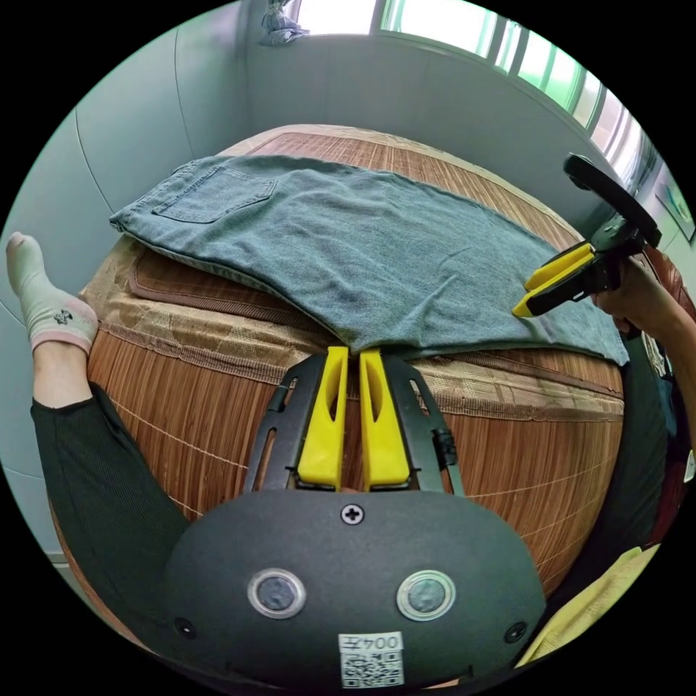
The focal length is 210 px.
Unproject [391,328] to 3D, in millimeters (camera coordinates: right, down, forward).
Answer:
(36, -16, 169)

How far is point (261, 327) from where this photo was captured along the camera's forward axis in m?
0.176

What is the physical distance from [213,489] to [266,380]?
107 mm

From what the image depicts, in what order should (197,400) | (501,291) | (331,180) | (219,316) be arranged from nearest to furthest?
(197,400) → (219,316) → (501,291) → (331,180)

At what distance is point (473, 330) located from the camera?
0.608ft

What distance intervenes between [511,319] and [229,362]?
30.3cm

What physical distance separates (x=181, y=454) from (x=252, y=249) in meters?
0.206

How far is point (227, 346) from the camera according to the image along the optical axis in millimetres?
166

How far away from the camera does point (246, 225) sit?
0.210m

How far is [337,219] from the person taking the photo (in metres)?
0.233

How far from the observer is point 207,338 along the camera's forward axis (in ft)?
0.541

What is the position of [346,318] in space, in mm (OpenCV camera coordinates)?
(-2, -24, 167)

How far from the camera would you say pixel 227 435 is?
0.469 ft

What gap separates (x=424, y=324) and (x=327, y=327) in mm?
89

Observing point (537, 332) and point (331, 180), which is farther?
point (331, 180)

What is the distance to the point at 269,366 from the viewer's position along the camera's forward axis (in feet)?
0.539

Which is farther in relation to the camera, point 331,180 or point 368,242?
point 331,180

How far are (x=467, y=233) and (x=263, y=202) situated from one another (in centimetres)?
29.8

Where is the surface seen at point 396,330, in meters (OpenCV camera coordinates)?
(0.040, -0.015, 0.169)

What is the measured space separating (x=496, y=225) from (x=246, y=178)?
453 mm

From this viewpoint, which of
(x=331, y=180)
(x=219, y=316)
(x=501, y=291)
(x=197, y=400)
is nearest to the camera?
(x=197, y=400)

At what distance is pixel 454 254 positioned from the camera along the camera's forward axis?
0.763 feet
